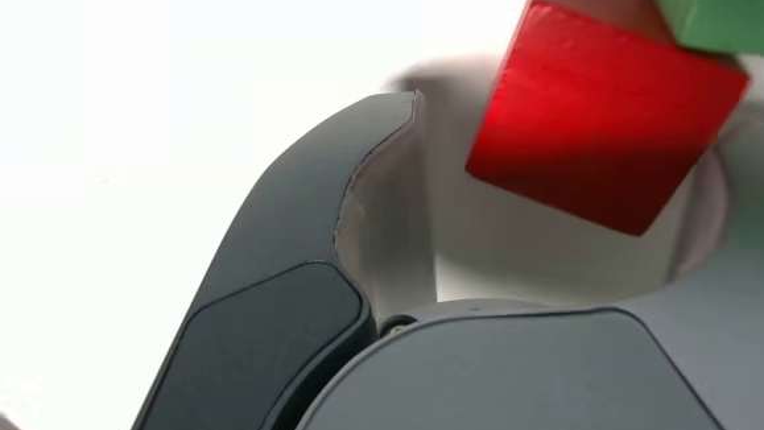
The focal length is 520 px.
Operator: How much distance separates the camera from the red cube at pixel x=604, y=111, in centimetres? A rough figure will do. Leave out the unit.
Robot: 10
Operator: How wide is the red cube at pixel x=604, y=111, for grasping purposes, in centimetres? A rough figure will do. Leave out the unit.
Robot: 4
